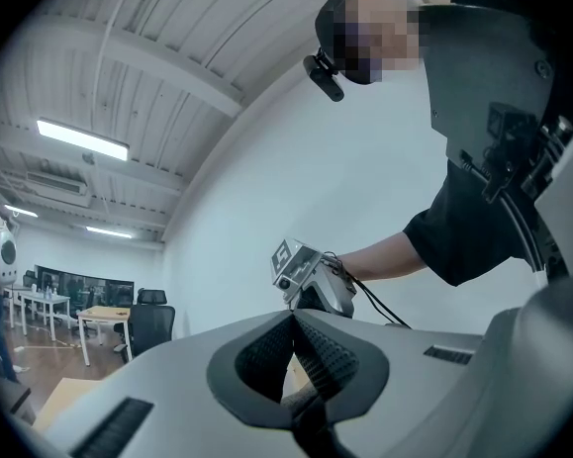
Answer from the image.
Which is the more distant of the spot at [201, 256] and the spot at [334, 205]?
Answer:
My answer is the spot at [201, 256].
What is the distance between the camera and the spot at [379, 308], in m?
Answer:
0.369 m or so.
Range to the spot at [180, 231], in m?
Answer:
Approximately 2.322 m.
